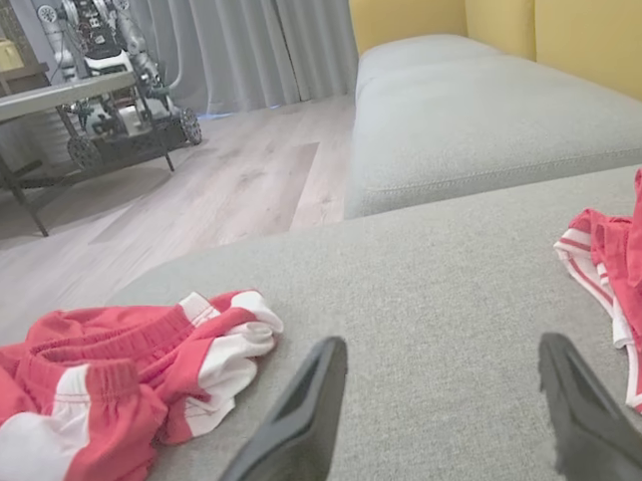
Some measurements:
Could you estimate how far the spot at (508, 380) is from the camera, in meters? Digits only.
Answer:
0.25
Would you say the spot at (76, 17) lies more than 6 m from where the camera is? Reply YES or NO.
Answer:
NO.
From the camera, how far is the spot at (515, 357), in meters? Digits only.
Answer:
0.26
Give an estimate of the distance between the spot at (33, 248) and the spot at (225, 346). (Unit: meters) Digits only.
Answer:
1.93
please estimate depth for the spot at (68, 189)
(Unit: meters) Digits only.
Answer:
2.70
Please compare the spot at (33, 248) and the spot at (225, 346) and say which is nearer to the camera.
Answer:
spot at (225, 346)
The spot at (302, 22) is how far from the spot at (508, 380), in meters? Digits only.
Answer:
3.91
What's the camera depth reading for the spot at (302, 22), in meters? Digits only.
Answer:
3.78
